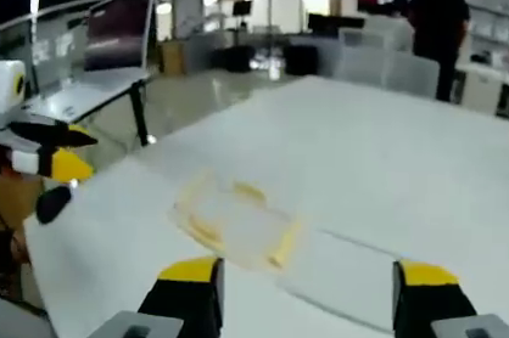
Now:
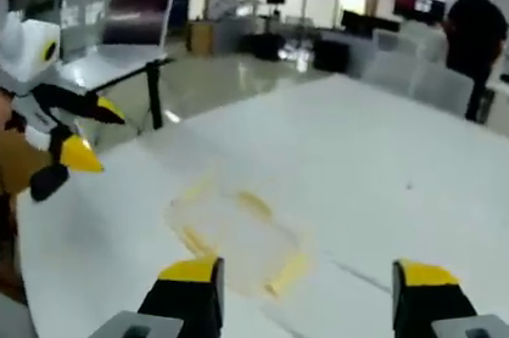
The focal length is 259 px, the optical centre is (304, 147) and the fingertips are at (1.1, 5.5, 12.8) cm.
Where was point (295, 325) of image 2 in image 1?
[298, 288]
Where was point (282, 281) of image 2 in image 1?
[282, 252]
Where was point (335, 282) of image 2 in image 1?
[331, 250]
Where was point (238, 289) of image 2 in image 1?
[242, 265]
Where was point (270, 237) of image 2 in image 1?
[268, 220]
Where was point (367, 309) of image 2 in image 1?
[363, 270]
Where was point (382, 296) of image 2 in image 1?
[377, 257]
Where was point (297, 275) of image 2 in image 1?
[295, 247]
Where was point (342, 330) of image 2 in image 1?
[343, 288]
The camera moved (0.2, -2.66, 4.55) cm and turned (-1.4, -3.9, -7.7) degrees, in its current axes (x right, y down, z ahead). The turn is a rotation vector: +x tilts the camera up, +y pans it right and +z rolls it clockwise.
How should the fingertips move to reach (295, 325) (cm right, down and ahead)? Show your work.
Same point in image 1: (298, 288)
Lens distortion: too large to triangulate
Estimated depth ≈ 21.5 cm
Right of the camera ≈ -0.9 cm
Down from the camera ≈ 17.8 cm
Offset = (right, down, depth) - fingertips = (-0.9, 17.8, 21.5) - (1.1, 5.5, 12.8) = (-2.0, 12.3, 8.7) cm
Is that point where the fingertips would close? no
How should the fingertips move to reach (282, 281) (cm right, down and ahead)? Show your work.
Same point in image 1: (282, 252)
Lens distortion: too large to triangulate
Estimated depth ≈ 25.8 cm
Right of the camera ≈ -2.4 cm
Down from the camera ≈ 14.7 cm
Offset = (right, down, depth) - fingertips = (-2.4, 14.7, 25.8) - (1.1, 5.5, 12.8) = (-3.5, 9.2, 13.0) cm
Is that point where the fingertips would close? no
